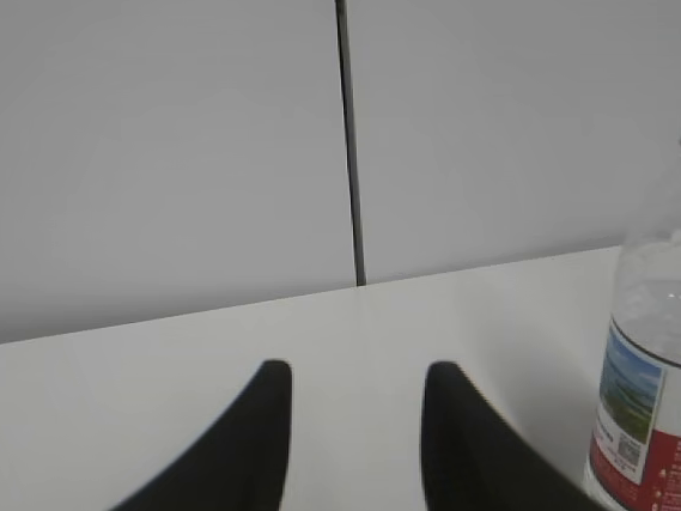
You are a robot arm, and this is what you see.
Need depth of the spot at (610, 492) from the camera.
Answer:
0.276 m from the camera.
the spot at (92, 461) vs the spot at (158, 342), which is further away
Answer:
The spot at (158, 342), by depth.
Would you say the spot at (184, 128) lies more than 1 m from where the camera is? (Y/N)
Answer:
N
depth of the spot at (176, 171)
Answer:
0.466 m.
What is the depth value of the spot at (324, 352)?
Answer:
Roughly 0.442 m.
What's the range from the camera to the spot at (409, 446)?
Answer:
It's about 0.355 m away.
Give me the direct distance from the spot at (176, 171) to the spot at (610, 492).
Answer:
Around 0.363 m.
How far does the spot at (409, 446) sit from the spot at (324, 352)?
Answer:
approx 0.110 m
